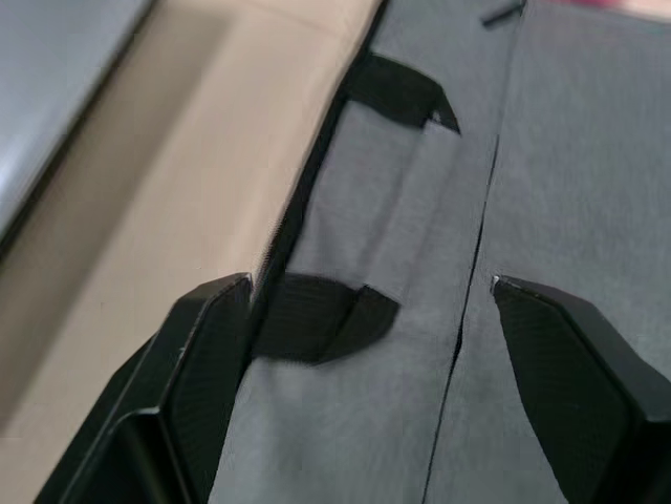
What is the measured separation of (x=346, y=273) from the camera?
0.182 metres

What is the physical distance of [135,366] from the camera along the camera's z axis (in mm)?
64

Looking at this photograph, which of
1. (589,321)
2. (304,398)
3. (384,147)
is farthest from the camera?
(384,147)

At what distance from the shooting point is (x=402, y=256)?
0.187 metres

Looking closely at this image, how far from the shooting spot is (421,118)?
0.744 feet

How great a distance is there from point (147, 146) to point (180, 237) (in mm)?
63

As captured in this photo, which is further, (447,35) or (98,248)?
(447,35)

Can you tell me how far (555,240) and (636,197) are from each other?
57 mm

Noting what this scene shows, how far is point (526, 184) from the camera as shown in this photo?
21.0 centimetres

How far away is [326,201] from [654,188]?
0.560 ft

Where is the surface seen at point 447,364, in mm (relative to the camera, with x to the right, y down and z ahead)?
(44, 46, 162)

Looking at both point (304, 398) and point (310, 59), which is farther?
point (310, 59)

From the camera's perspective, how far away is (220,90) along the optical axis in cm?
24.2

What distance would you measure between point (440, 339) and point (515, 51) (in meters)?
0.201

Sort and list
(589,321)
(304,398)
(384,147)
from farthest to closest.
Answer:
(384,147) > (304,398) > (589,321)

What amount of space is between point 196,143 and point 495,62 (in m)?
0.188

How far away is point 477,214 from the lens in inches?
7.83

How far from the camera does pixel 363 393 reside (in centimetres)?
15.7

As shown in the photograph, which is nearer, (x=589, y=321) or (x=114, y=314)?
(x=589, y=321)

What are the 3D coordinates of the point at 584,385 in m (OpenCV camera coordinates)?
(0.041, 0.023, 0.067)

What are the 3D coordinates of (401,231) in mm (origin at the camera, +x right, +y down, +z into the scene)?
(31, -8, 194)

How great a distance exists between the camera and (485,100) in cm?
23.9

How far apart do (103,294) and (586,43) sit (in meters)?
0.322
